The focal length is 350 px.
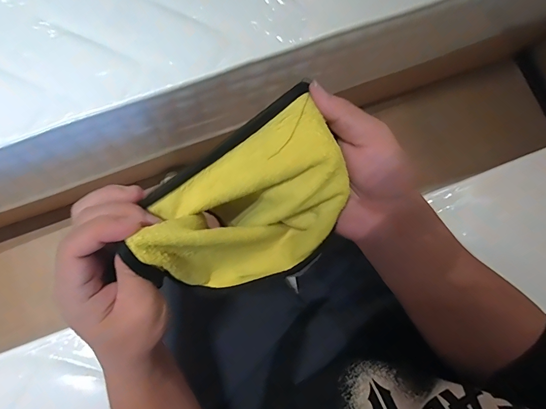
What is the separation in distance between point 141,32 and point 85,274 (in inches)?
20.10

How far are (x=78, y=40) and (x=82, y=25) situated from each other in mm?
26

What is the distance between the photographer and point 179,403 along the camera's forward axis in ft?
0.94

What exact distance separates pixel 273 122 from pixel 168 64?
429 millimetres

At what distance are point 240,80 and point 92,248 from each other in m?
0.52

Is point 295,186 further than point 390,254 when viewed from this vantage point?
No

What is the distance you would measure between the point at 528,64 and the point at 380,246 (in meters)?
1.35

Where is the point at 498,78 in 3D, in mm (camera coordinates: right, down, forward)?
(809, -456, 1329)

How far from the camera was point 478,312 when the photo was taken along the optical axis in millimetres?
309

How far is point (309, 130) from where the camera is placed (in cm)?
23.0

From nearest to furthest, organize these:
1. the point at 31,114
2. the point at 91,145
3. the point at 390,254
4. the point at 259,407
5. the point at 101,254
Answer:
1. the point at 101,254
2. the point at 390,254
3. the point at 259,407
4. the point at 31,114
5. the point at 91,145

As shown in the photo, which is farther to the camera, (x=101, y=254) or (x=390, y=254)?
(x=390, y=254)

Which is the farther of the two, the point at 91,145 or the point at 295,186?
the point at 91,145

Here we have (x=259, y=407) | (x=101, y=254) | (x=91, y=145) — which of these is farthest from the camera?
(x=91, y=145)

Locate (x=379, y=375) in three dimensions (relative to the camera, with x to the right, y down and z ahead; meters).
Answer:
(0.100, 0.164, 0.342)

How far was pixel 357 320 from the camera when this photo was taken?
1.433 feet

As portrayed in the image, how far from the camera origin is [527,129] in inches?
56.09

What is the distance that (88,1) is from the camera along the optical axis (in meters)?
0.56

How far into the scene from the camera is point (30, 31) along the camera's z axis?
55.0 centimetres

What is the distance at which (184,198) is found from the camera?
0.792 ft

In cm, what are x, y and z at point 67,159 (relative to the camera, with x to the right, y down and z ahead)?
(-40.0, -8.8, 64.2)

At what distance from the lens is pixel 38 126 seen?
0.53 m

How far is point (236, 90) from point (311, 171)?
1.622ft
